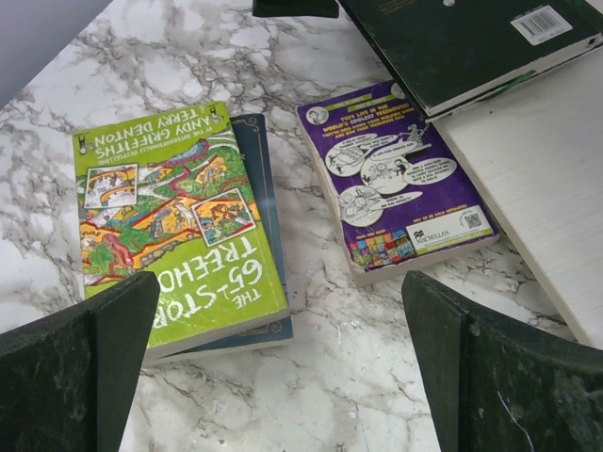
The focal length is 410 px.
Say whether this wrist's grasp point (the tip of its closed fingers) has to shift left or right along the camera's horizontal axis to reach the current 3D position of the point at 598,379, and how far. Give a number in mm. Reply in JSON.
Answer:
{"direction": "right", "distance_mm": 49}

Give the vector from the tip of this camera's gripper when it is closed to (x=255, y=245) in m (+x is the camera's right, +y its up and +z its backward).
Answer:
(-0.024, 0.005, -0.146)

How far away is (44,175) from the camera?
1.644ft

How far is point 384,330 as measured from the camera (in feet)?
1.152

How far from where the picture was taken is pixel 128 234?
0.973 feet

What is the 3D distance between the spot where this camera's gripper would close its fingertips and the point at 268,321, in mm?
147

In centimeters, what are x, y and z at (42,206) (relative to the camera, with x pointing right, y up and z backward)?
(-31.0, 2.3, -48.1)

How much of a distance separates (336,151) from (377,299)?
149mm

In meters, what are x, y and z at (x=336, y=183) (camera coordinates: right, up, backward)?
(0.033, 0.041, -0.388)

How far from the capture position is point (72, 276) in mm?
434

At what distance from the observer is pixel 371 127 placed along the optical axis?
410 mm

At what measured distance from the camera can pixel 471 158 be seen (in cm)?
33.1

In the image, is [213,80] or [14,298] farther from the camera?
[213,80]

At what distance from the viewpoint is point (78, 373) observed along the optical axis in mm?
93

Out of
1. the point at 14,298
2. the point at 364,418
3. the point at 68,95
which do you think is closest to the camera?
the point at 364,418

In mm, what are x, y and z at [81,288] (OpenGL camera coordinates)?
(-232, -66, -424)

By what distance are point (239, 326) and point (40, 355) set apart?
0.668ft

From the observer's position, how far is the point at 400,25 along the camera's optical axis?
36.1 centimetres

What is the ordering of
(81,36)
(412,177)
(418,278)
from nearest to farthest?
(418,278) < (412,177) < (81,36)

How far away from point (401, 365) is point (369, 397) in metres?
0.037

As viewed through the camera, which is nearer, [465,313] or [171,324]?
[465,313]

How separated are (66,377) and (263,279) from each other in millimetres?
198

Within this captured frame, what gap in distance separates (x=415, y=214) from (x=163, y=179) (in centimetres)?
21.6

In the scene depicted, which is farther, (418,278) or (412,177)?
(412,177)

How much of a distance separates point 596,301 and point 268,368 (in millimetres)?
253

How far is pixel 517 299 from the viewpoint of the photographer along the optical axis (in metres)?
0.342

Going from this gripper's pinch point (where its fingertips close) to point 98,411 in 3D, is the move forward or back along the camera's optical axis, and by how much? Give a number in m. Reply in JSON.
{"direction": "back", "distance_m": 0.048}
